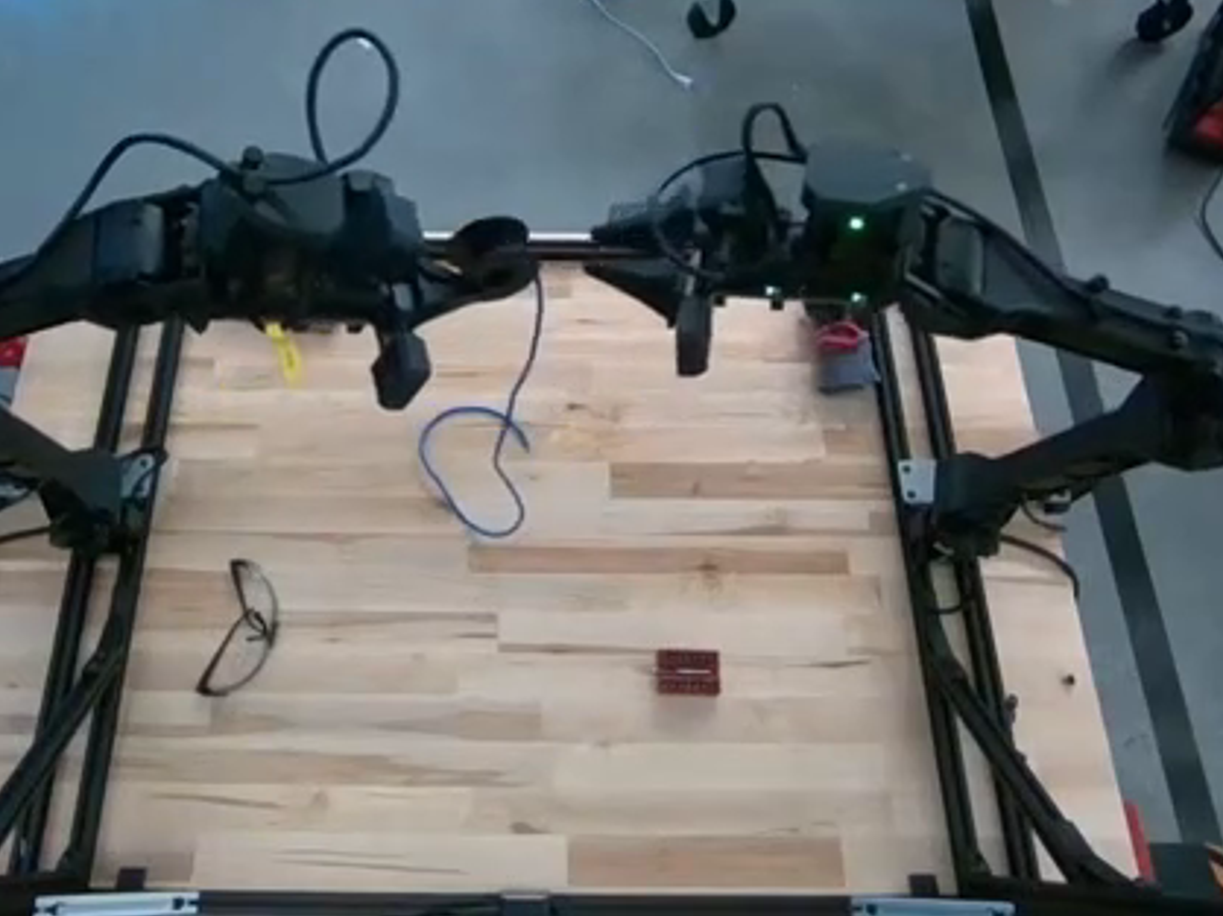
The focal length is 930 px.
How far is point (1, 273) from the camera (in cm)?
60.9
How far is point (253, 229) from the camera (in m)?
0.554
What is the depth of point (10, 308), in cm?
59.7
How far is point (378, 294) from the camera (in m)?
0.646
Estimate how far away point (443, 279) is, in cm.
71.2
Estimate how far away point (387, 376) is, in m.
0.642
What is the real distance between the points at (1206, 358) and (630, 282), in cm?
39.0
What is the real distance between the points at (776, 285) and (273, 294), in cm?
34.6
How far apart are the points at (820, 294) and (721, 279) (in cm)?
6.9
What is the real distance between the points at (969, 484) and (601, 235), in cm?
46.9
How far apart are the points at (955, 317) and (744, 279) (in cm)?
13.9
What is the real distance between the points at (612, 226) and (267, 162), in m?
0.264
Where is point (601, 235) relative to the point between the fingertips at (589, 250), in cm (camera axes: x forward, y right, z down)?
0.5, 0.9, -1.2
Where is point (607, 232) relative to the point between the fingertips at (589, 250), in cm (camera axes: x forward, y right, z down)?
0.1, 1.3, -1.3
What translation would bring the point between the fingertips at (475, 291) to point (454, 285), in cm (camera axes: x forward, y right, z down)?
-1.5, -1.5, -0.3
